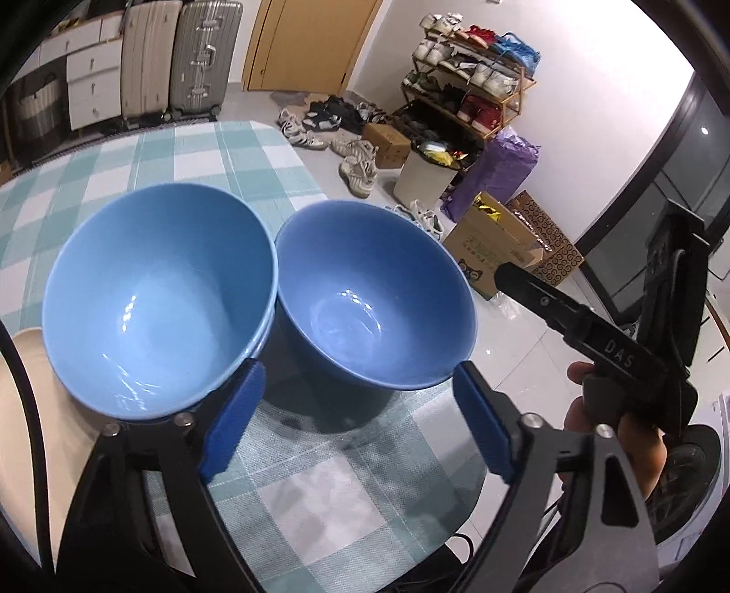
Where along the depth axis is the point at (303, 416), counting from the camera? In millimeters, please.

232

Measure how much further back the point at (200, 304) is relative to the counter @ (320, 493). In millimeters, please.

51

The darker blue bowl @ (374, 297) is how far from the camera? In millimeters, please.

315

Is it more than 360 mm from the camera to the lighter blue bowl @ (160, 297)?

nope

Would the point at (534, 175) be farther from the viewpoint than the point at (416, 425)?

yep

